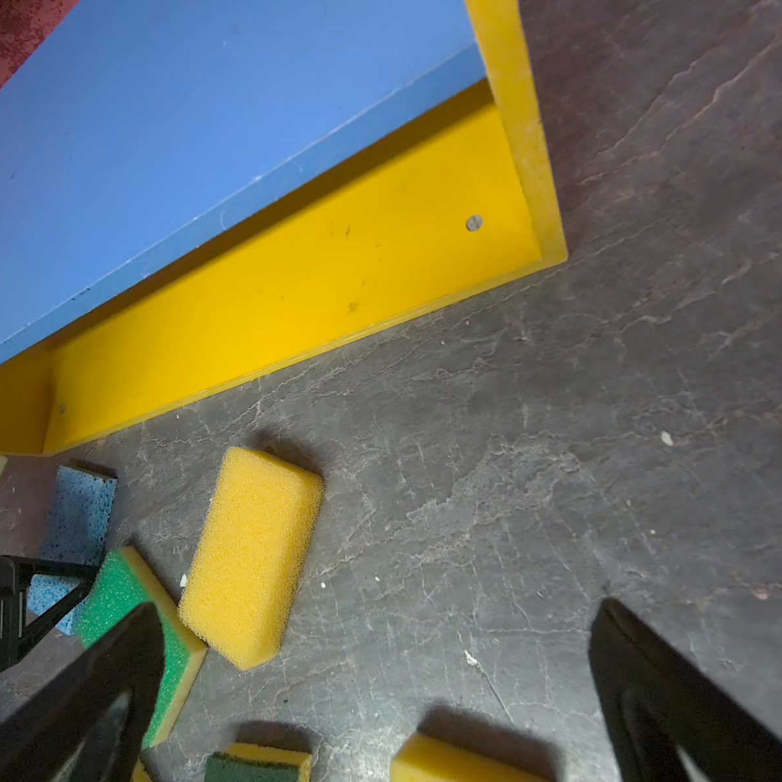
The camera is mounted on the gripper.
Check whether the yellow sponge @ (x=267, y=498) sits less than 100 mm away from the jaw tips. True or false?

false

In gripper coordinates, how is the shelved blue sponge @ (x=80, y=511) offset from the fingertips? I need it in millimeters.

left by 265 mm; down by 187 mm; forward by 243 mm

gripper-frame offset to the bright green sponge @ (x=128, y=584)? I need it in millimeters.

left by 183 mm; down by 185 mm; forward by 167 mm

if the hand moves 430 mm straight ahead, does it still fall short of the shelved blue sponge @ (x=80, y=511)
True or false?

false

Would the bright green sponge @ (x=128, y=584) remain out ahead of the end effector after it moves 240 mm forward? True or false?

false

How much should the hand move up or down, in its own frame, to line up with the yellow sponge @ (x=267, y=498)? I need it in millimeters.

down by 95 mm

